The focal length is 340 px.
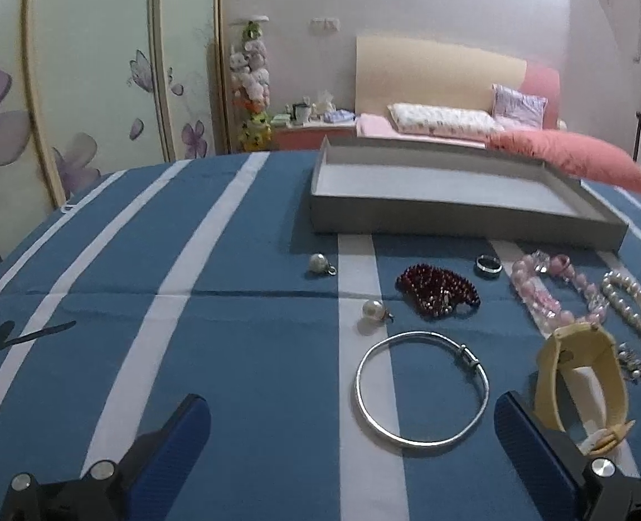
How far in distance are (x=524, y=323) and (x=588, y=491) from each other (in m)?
0.165

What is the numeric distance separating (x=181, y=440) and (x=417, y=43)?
93.34 inches

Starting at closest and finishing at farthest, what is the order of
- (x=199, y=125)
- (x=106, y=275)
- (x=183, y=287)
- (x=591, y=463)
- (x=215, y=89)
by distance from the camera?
1. (x=591, y=463)
2. (x=183, y=287)
3. (x=106, y=275)
4. (x=199, y=125)
5. (x=215, y=89)

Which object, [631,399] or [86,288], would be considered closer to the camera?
[631,399]

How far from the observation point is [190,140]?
66.52 inches

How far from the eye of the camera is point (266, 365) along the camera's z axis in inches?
6.91

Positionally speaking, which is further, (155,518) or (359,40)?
(359,40)

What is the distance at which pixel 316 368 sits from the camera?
6.79 inches

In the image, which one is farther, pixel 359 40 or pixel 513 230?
pixel 359 40

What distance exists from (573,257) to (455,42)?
7.379ft

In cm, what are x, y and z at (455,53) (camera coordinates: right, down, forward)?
(83.1, -139.2, 183.0)

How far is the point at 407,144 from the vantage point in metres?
0.432

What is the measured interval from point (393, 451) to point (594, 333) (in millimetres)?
121

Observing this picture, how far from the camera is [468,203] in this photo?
0.259m

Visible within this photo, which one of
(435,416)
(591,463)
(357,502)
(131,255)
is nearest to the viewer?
(591,463)

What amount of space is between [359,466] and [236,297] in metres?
0.136

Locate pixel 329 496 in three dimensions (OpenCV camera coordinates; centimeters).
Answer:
(0.2, 9.5, 11.5)

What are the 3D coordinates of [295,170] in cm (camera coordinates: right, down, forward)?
(-3.3, -11.4, 42.4)

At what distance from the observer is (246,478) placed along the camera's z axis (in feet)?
0.403

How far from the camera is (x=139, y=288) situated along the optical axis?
23.8 cm

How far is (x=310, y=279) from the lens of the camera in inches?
9.28

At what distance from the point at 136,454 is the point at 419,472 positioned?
11.3 cm

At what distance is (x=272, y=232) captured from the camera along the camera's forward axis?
292 mm
